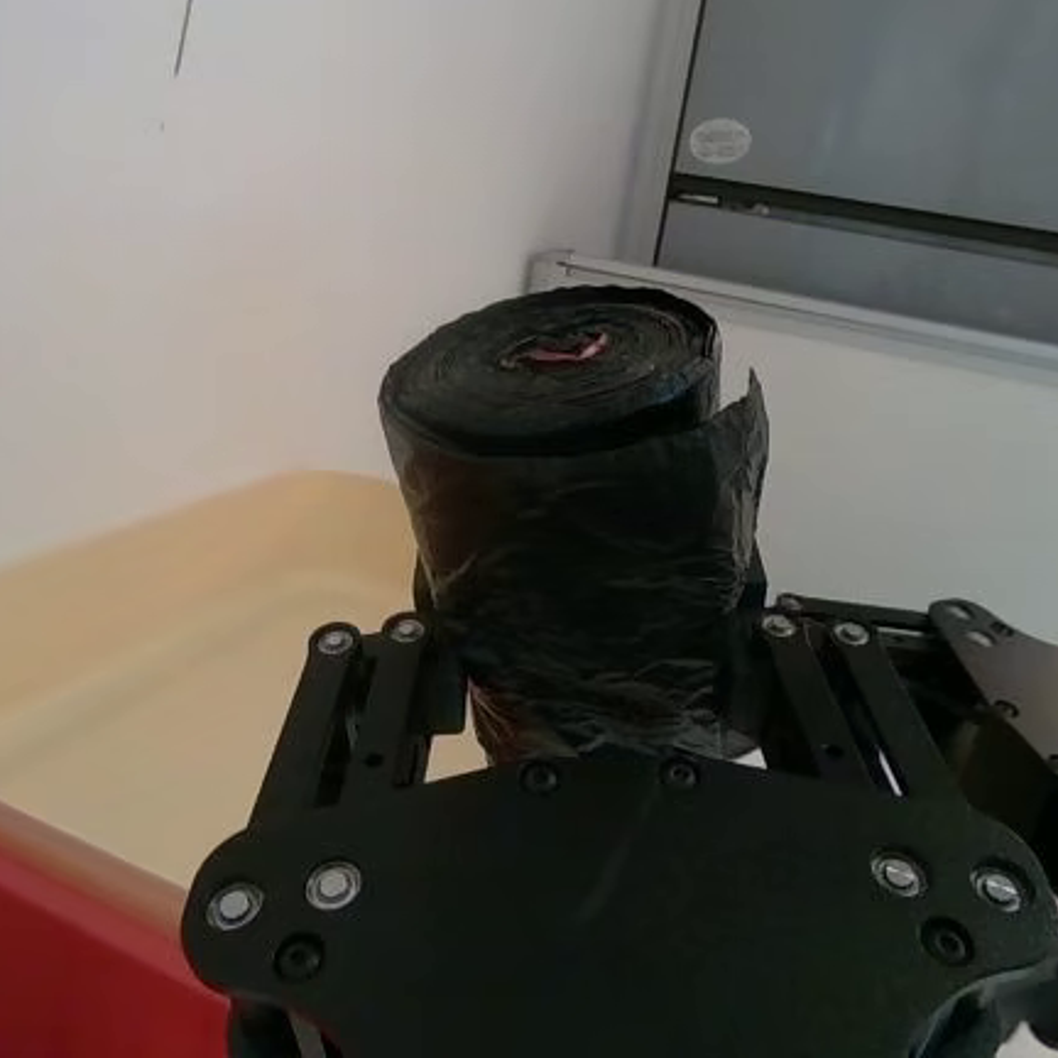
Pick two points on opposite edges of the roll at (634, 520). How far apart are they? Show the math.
Real span ~ 5.4 cm
Edge pixels: (414, 528), (756, 517)
Apparent span = sqrt((756 - 414)**2 + (528 - 517)**2) = 342 px
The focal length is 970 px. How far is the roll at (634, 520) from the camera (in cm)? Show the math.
Depth = focal length * real span / apparent span = 970 * 5.4 / 342 = 15.3 cm
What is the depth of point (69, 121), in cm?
39.9
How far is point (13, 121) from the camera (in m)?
0.38
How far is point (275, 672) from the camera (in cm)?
58.7
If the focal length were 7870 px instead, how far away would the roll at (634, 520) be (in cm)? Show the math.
Depth = focal length * real span / apparent span = 7870 * 5.4 / 342 = 124.3 cm
